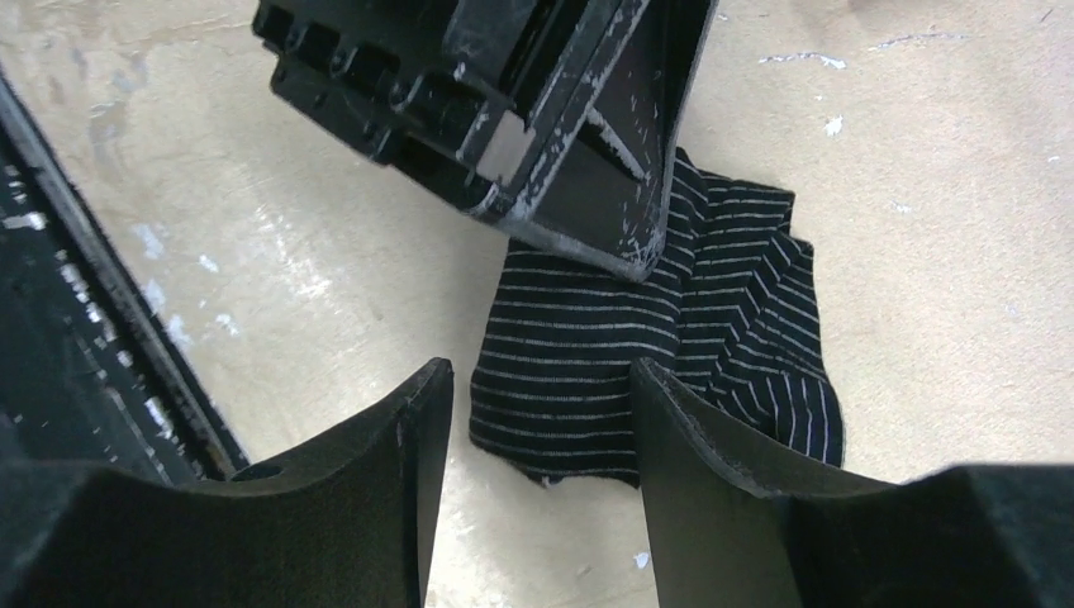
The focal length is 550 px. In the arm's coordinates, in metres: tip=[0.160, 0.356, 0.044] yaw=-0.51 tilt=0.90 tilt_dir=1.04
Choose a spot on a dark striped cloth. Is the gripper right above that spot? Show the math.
Dark striped cloth: at (717, 317)
Going straight down, the gripper lands at: (541, 366)
Error right in the image ≈ 0.057 m
Error up in the image ≈ 0.015 m
Image right, in the arm's axes = (cos(yaw), sin(yaw)) = (cos(-0.51), sin(-0.51)) = (0.873, -0.488)
Image up, in the arm's axes = (-sin(yaw), cos(yaw)) = (0.488, 0.873)
Move = error right · image right + error up · image up = 0.057 · (0.873, -0.488) + 0.015 · (0.488, 0.873) = (0.057, -0.015) m
Target = tip + move = (0.160, 0.356) + (0.057, -0.015) = (0.217, 0.341) m
Distance to move = √(0.057² + (-0.015)²) = 0.059 m
Lined up (within 0.02 m)? 0.059 ≥ 0.02, so no
